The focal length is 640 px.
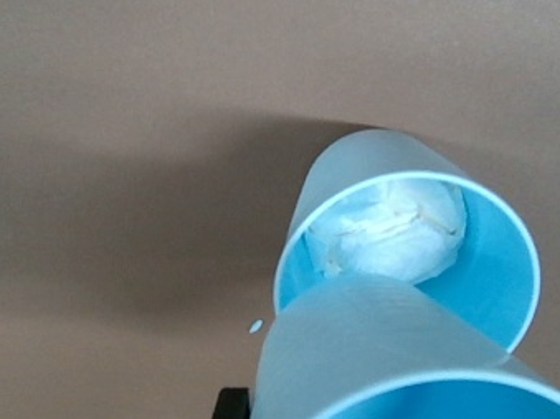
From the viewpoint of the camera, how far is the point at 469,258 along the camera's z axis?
0.239 meters

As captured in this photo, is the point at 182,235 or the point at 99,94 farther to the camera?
the point at 182,235

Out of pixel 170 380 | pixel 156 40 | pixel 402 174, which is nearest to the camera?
pixel 402 174

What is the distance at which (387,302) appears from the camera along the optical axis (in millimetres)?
178

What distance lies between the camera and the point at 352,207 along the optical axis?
238 millimetres

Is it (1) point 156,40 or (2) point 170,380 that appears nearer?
(1) point 156,40

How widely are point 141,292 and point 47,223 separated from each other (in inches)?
1.90

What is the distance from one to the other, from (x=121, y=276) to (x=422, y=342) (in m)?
0.168

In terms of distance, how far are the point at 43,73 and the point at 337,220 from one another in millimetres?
123

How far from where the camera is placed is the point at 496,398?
0.558 ft

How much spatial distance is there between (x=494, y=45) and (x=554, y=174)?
0.200ft

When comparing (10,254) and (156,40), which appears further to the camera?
(10,254)

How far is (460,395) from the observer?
0.598 feet

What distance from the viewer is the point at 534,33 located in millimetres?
240

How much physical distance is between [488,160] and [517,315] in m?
0.076

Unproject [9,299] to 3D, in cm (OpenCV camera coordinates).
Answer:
(-11.5, 3.8, 27.4)

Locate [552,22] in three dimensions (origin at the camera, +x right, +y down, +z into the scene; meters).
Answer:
(0.103, -0.071, 0.239)

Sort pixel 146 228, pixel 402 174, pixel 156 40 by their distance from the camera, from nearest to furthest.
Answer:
pixel 402 174 → pixel 156 40 → pixel 146 228

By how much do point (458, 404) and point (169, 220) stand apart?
136mm

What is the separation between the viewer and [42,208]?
0.260m

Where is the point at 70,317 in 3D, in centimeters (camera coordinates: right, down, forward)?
(-9.1, 4.7, 27.8)

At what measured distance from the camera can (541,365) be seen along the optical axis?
0.971 feet

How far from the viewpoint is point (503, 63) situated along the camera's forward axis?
9.61 inches
